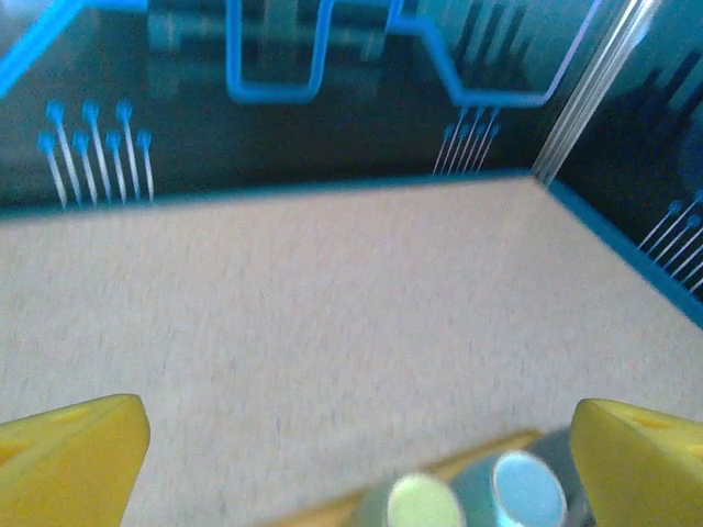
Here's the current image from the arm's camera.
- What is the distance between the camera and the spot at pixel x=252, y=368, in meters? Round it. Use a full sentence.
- From the viewpoint of this photo, the spot at pixel x=252, y=368 is 0.45 m away.
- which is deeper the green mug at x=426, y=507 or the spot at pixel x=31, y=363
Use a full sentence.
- In this photo, of the green mug at x=426, y=507 and the spot at pixel x=31, y=363, the more distant one is the spot at pixel x=31, y=363.
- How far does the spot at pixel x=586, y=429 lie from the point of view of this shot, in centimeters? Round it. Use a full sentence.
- In this image, the depth of the spot at pixel x=586, y=429 is roughly 9 cm.
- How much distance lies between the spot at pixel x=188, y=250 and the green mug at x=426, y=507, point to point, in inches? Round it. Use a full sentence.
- The vector from the spot at pixel x=188, y=250 to the green mug at x=426, y=507 has a length of 16 in.
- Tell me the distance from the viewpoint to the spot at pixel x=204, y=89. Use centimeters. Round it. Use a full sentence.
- The camera is separated from the spot at pixel x=204, y=89 by 56 cm.
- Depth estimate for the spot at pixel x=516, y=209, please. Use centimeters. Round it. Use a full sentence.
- Along the camera's viewing axis, the spot at pixel x=516, y=209 is 79 cm out.
